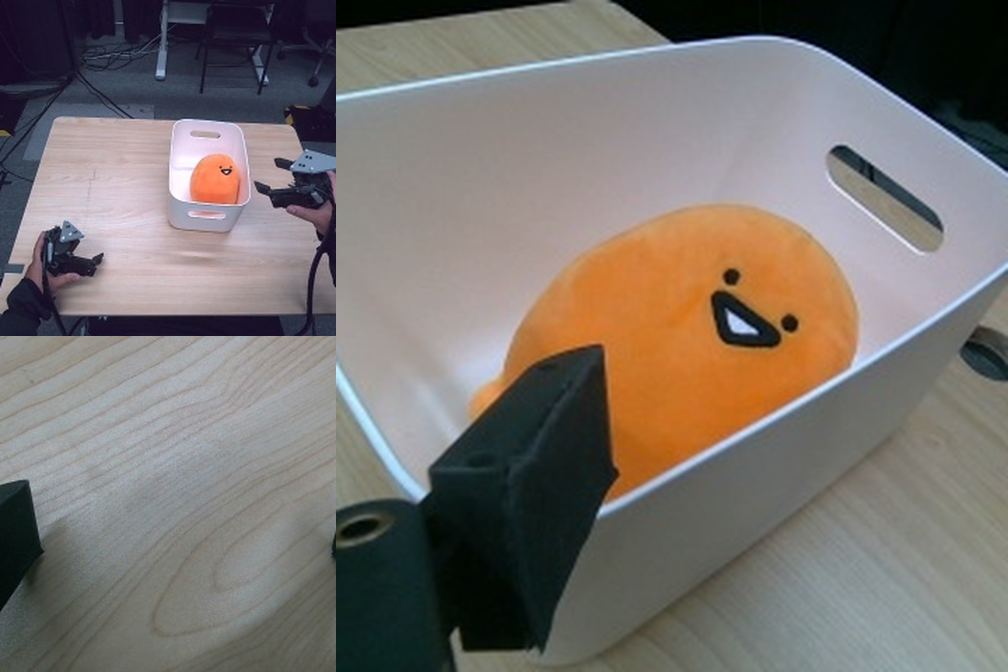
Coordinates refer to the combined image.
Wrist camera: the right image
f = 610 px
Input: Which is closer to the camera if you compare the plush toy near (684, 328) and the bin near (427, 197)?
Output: plush toy
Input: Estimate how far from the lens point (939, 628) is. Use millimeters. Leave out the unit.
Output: 264
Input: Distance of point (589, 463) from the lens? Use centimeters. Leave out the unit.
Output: 9.1
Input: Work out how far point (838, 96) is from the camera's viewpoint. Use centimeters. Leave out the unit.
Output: 30.3
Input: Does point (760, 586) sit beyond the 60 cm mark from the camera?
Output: no
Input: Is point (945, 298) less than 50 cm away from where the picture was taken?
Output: yes
